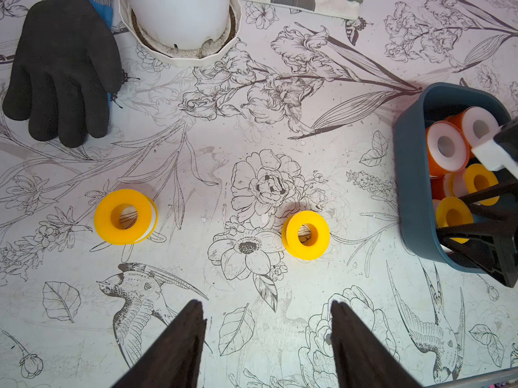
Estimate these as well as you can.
the box @ column 412, row 175 lateral displacement from the gripper axis	Right: 20.1 cm
TCP approach distance the box @ column 412, row 175	21.8 cm
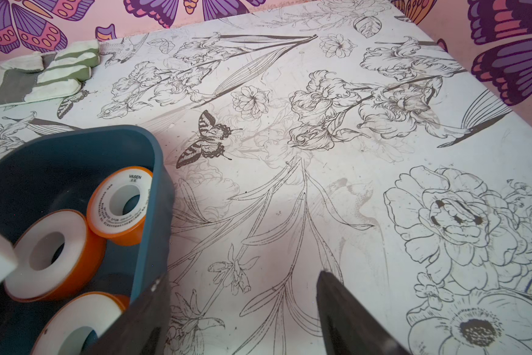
the storage box @ column 152, row 191 lateral displacement from the gripper axis	Left: 7.1 cm
TCP approach distance the storage box @ column 152, row 191	7.0 cm
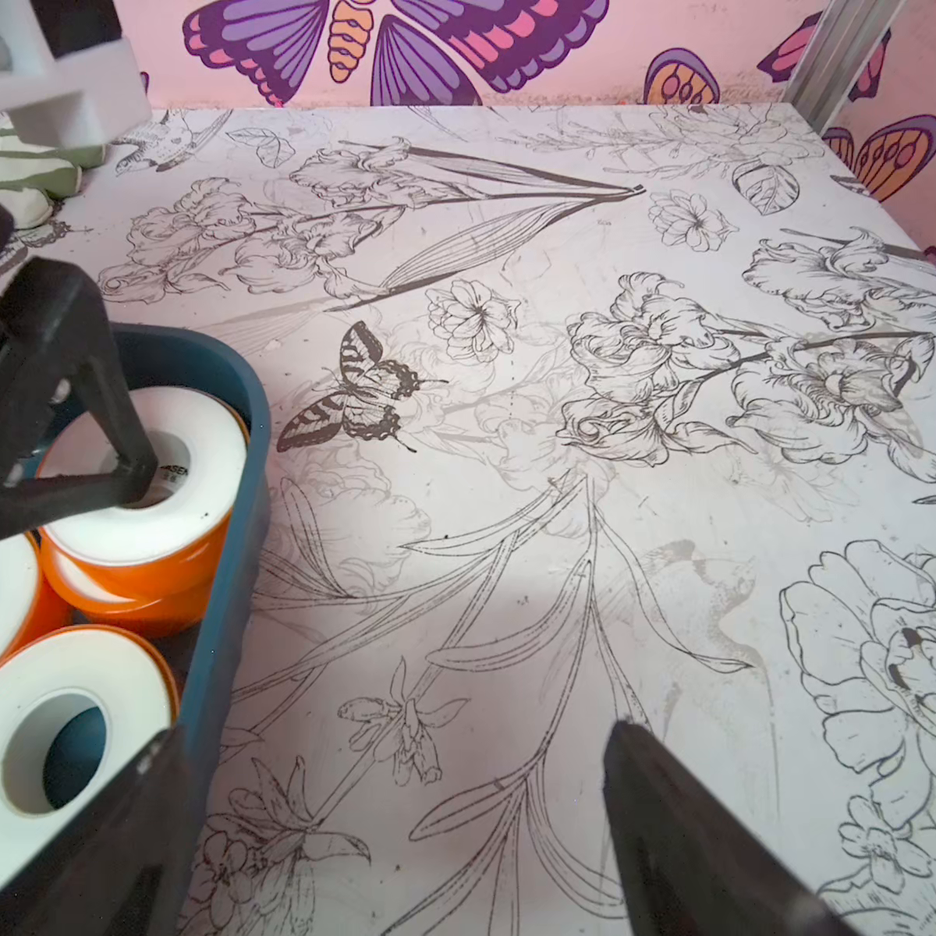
the storage box @ column 228, row 585 lateral displacement from the gripper axis	Left: 4.9 cm
TCP approach distance the tilted roll @ column 179, row 453	10.7 cm
